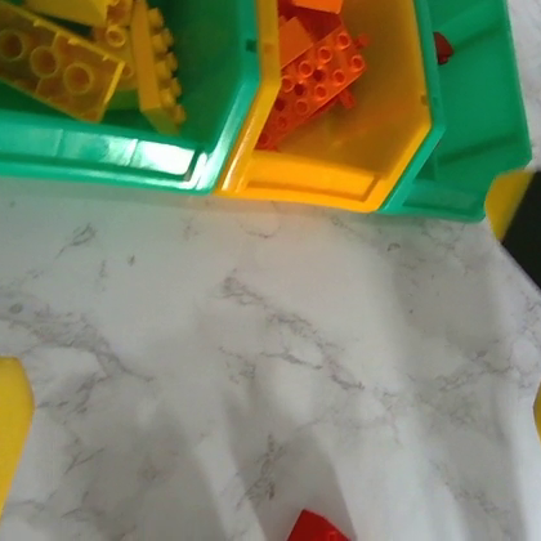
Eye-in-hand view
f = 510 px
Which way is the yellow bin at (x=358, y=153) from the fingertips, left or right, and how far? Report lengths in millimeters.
right: 47mm
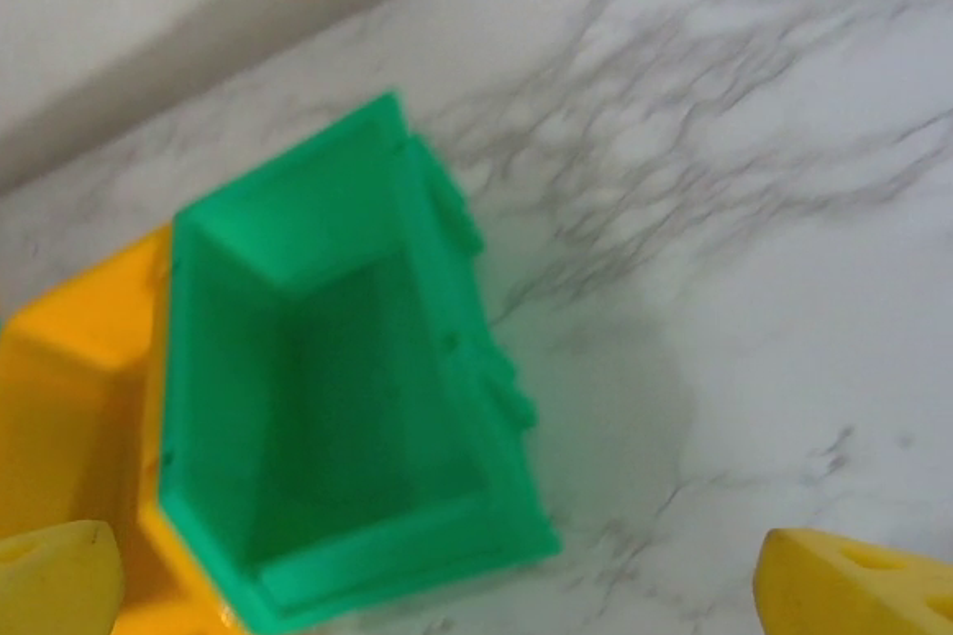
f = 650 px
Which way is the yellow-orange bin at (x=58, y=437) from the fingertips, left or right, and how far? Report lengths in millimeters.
left: 192mm
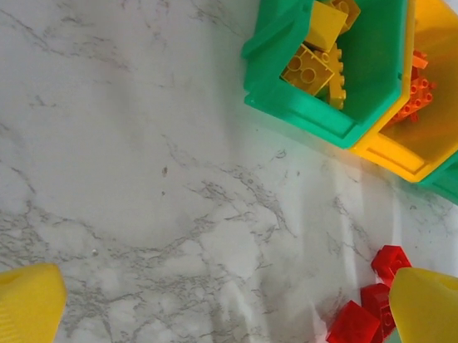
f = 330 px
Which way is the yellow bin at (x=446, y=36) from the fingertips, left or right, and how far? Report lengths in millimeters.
right: 247mm
